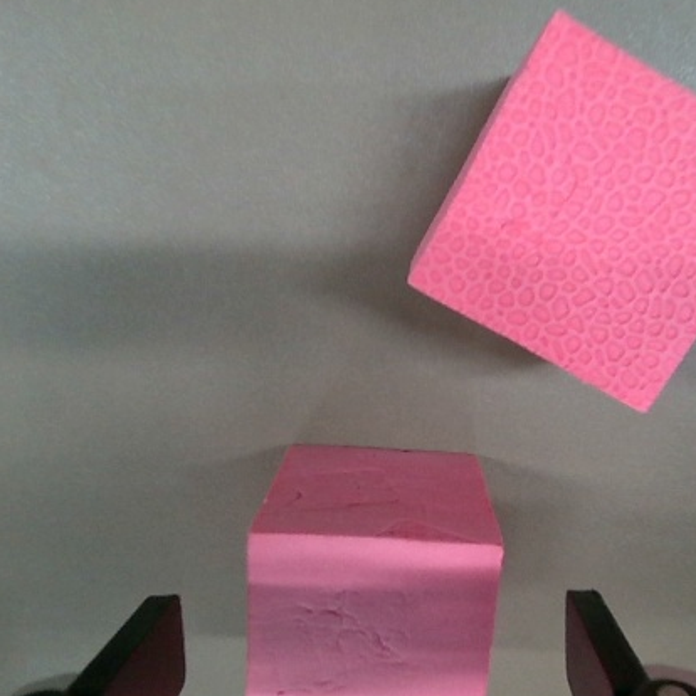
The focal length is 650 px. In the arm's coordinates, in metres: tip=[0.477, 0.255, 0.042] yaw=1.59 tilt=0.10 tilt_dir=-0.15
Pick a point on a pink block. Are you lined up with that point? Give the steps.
Pink block: pixel (609, 205)
Spot straight below the gripper: (374, 604)
Offset right in the image: about 0.051 m
Offset up in the image: about 0.096 m
Image right, in the arm's axes = (cos(yaw), sin(yaw)) = (cos(1.59), sin(1.59)) = (-0.019, 1.000)
Image up, in the arm's axes = (-sin(yaw), cos(yaw)) = (-1.000, -0.019)
Move = offset right * image right + offset up * image up = 0.051 * (-0.019, 1.000) + 0.096 * (-1.000, -0.019) = (-0.097, 0.049) m
Goal = tip + move = (0.477, 0.255) + (-0.097, 0.049) = (0.380, 0.304) m
Distance to move = sqrt((-0.097)^2 + 0.049^2) = 0.109 m
Lined up (within 0.02 m)? 0.109 >= 0.02, so no
